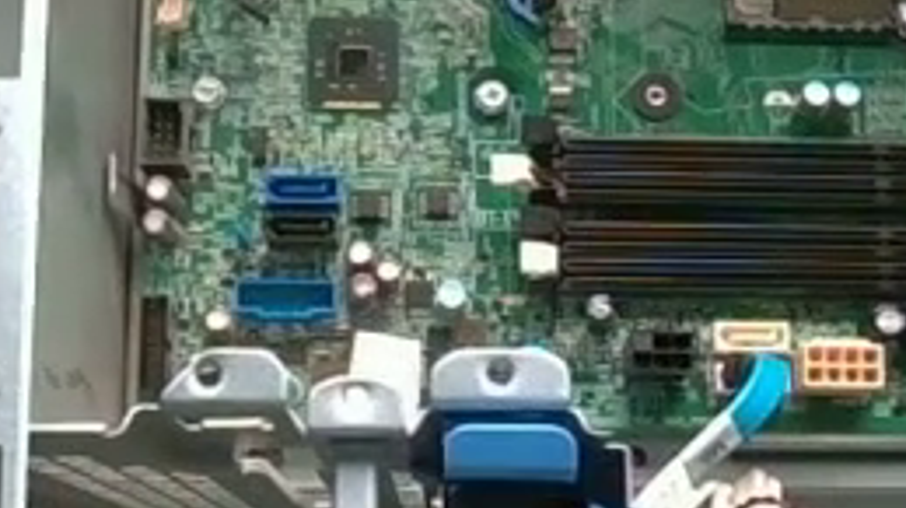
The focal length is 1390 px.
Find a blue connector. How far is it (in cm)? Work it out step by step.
Location: (271, 303)
Edge pixels: (232, 301), (337, 301)
Apparent size = 337 − 232 = 105 px
Physical size ≈ 2.4 cm
Depth = focal length × physical size ÷ apparent size = 1390 × 2.4 ÷ 105 = 31.8 cm
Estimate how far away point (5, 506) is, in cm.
16.1
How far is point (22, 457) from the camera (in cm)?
16.2
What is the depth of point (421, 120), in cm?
32.9
